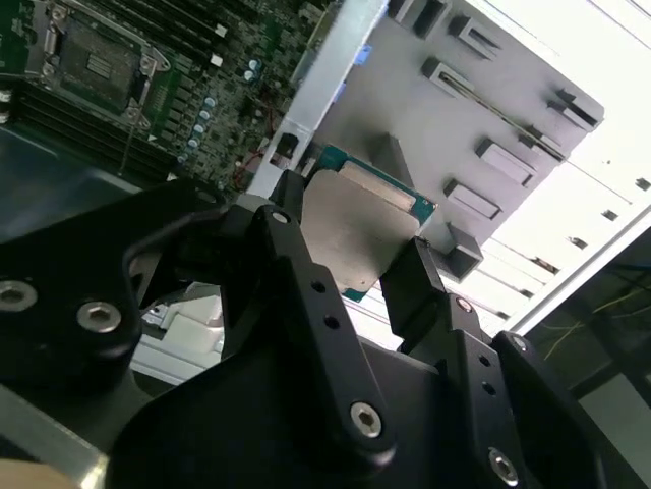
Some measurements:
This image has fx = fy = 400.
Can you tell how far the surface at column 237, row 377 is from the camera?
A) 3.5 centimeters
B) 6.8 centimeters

B) 6.8 centimeters

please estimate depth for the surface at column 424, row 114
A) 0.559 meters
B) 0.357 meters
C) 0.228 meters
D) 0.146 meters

B) 0.357 meters

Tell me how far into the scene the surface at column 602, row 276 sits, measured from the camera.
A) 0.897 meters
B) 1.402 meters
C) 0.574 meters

B) 1.402 meters

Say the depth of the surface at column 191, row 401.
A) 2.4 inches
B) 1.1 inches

A) 2.4 inches

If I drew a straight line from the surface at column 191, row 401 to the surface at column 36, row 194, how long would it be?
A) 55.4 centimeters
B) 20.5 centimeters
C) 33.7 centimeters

C) 33.7 centimeters

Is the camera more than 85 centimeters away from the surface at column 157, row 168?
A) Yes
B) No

B) No

